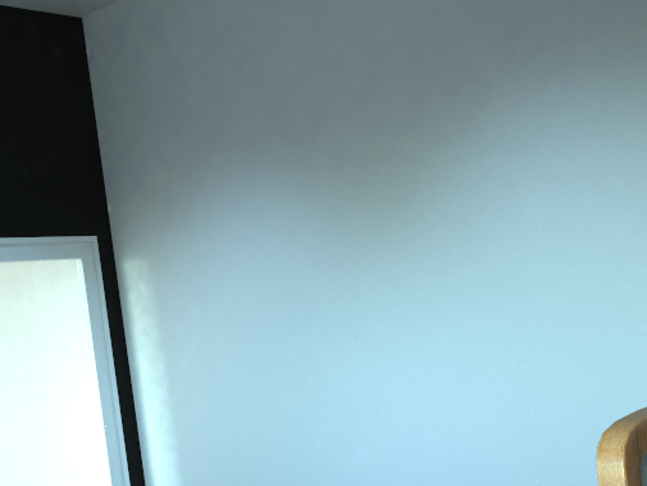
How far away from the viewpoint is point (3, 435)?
679cm

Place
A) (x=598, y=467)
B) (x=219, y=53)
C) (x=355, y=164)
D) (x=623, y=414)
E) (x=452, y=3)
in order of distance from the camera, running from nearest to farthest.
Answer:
(x=598, y=467)
(x=623, y=414)
(x=452, y=3)
(x=355, y=164)
(x=219, y=53)

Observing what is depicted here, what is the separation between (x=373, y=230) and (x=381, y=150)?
44cm

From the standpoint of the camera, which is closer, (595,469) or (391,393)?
(595,469)

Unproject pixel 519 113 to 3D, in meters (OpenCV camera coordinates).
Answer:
(0.97, -0.65, 5.79)

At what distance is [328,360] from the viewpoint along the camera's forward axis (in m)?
6.58

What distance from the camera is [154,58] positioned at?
7425 mm

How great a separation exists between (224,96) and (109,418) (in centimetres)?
226

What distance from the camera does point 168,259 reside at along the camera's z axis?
738cm

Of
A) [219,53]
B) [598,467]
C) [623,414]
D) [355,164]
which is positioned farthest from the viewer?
[219,53]

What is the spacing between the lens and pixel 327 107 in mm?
6544

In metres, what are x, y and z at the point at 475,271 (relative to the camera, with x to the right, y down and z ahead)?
(0.78, 0.15, 5.97)

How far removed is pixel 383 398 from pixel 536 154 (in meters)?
1.60

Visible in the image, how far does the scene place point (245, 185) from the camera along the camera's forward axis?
274 inches

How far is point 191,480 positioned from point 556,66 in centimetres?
352

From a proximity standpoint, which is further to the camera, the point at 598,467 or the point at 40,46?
the point at 40,46

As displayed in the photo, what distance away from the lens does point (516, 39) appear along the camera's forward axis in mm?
5795

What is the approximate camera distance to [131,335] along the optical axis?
25.0 ft

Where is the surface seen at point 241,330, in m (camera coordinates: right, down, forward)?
(-0.51, 0.54, 7.00)

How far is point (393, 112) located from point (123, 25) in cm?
232

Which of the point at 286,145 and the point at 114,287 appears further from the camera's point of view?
the point at 114,287

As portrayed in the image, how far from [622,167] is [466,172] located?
83 cm

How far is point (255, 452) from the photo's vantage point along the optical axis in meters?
6.94
